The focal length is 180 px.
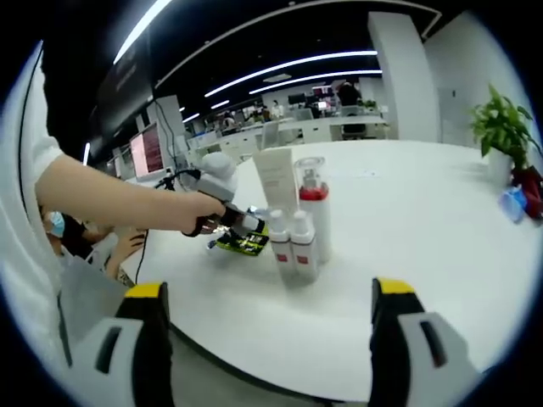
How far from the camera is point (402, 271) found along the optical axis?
0.658ft

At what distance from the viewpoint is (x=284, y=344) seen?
0.166 m

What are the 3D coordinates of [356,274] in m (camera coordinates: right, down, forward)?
(0.132, 0.108, 0.232)

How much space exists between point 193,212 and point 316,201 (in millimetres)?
174

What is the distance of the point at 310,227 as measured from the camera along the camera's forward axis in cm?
21.4

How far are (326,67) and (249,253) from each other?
6.094 metres

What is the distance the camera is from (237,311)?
225 mm

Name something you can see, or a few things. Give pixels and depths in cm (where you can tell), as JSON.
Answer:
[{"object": "potted green plant", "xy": [502, 127]}, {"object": "tall white tube", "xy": [276, 180], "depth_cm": 24.4}]

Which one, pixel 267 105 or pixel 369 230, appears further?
pixel 267 105

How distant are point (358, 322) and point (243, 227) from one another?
245 mm

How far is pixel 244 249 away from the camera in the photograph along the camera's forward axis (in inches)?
13.47

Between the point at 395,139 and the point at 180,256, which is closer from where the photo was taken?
the point at 180,256

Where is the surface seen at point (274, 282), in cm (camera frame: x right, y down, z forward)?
(0.7, 12.6, 26.1)

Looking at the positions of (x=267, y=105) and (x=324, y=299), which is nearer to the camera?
(x=324, y=299)

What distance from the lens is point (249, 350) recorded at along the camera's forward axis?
0.541 feet

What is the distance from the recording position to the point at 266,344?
0.557 feet

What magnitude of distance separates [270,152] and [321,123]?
93.19 inches

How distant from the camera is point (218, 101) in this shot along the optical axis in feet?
16.780
